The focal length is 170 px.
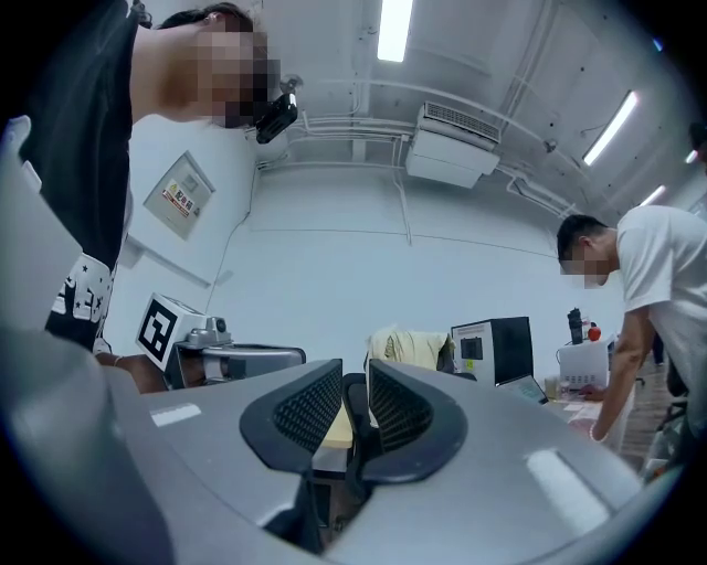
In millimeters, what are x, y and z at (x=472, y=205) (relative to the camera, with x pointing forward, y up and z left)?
(1789, 949, -1495)

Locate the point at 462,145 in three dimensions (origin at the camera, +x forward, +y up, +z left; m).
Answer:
(1.220, 1.337, -1.057)

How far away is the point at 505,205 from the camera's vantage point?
73.47 inches

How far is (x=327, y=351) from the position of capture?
1.20m

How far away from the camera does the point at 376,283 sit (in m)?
1.39

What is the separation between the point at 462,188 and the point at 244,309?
9.589 ft

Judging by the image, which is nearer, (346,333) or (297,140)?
(346,333)

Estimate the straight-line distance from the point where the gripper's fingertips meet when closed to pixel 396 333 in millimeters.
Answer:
470

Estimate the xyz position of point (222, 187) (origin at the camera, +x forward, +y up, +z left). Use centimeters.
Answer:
(120.8, 87.3, 124.9)

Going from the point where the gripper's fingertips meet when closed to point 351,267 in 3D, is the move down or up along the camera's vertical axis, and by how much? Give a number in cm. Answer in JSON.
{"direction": "up", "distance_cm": 15.8}

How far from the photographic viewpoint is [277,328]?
123.6 centimetres

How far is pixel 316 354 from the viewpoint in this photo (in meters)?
1.19

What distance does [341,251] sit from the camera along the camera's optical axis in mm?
1485

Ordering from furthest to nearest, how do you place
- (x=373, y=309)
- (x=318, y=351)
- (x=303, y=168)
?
(x=303, y=168), (x=373, y=309), (x=318, y=351)

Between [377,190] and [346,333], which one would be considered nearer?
[346,333]

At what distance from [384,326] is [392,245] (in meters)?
0.74

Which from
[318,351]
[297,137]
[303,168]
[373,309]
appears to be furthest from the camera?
[303,168]

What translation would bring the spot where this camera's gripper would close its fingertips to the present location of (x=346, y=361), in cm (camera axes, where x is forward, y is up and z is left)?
(106.8, -55.9, 6.2)

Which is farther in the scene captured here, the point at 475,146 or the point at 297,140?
the point at 297,140

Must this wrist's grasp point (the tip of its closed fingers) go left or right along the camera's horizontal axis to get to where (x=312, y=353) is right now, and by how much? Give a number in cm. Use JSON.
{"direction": "left", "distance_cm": 32.2}

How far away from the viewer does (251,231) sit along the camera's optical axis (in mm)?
1543

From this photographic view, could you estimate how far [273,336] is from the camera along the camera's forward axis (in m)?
1.21

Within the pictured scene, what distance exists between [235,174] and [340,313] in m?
1.75

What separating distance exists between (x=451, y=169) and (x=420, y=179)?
0.47 metres

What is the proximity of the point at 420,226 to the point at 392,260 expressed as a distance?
52.6 centimetres

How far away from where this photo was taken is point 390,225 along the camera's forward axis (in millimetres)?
1603

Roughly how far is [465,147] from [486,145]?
0.855 ft
